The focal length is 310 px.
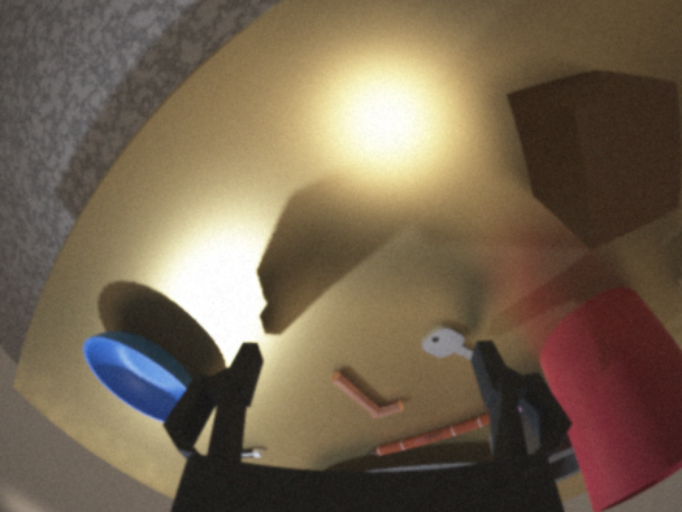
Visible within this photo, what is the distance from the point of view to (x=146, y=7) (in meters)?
0.59

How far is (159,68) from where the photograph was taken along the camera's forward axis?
70.3 cm

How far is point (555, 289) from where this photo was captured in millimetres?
130

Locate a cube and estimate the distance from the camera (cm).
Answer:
(602,151), 5.6 cm

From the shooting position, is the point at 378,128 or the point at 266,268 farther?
the point at 266,268

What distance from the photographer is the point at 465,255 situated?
125mm

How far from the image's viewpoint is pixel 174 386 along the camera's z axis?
0.646 feet

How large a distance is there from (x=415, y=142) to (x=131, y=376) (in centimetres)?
24.8

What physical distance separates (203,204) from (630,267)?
0.710 ft

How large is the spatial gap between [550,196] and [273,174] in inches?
3.96

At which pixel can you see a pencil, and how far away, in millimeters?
(433,435), 203 millimeters

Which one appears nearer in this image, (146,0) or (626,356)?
(626,356)

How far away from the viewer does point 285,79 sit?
0.310 feet

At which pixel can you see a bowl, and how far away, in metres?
(137,372), 0.194 metres

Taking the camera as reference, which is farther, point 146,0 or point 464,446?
point 146,0

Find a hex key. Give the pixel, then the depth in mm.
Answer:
(365, 398), 178 mm

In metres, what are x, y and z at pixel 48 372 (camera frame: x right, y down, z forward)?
(-0.373, 0.139, 0.253)

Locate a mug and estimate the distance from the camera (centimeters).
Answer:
(628, 396), 8.4 centimeters

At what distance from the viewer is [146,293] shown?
0.15m

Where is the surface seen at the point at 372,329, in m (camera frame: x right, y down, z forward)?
(0.015, 0.036, 0.151)

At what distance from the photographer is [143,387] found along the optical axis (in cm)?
19.8

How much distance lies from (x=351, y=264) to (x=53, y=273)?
0.689 feet
